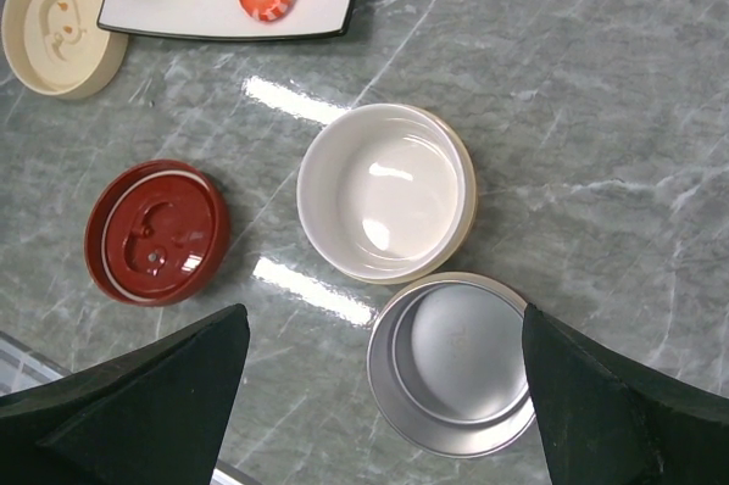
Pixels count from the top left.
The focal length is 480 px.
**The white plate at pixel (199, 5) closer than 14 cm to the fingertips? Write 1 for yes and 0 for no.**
0

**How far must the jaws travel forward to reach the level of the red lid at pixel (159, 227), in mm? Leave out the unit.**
182

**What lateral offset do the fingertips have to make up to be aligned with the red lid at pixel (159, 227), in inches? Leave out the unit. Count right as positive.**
-7.5

